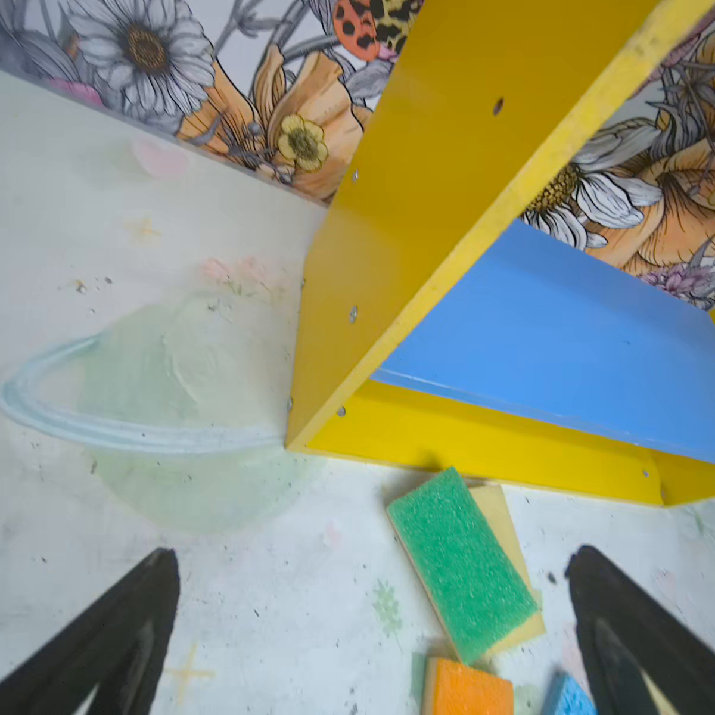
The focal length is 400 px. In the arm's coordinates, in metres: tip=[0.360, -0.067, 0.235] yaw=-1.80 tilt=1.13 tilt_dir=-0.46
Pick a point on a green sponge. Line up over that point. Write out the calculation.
Green sponge: at (475, 587)
Going straight down, the gripper lands at: (216, 623)
Offset right in the picture: about 0.182 m
Offset up in the picture: about 0.023 m
Picture right, in the arm's axes = (cos(yaw), sin(yaw)) = (cos(-1.80), sin(-1.80)) = (-0.227, -0.974)
Picture up, in the arm's axes = (-sin(yaw), cos(yaw)) = (0.974, -0.227)
Move = offset right * picture right + offset up * picture up = 0.182 * (-0.227, -0.974) + 0.023 * (0.974, -0.227) = (-0.019, -0.182) m
Goal = tip + move = (0.360, -0.067) + (-0.019, -0.182) = (0.341, -0.249) m
Distance to move = sqrt((-0.019)^2 + (-0.182)^2) = 0.183 m
Lined up already (within 0.02 m)? 0.183 >= 0.02, so no
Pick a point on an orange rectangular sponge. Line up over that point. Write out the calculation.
Orange rectangular sponge: at (463, 691)
Going straight down, the gripper lands at: (216, 623)
Offset right in the picture: about 0.176 m
Offset up in the picture: about -0.037 m
Picture right, in the arm's axes = (cos(yaw), sin(yaw)) = (cos(-1.80), sin(-1.80)) = (-0.227, -0.974)
Picture up, in the arm's axes = (-sin(yaw), cos(yaw)) = (0.974, -0.227)
Move = offset right * picture right + offset up * picture up = 0.176 * (-0.227, -0.974) + (-0.037) * (0.974, -0.227) = (-0.076, -0.163) m
Goal = tip + move = (0.360, -0.067) + (-0.076, -0.163) = (0.284, -0.230) m
Distance to move = sqrt((-0.076)^2 + (-0.163)^2) = 0.180 m
Lined up already (within 0.02 m)? 0.180 >= 0.02, so no
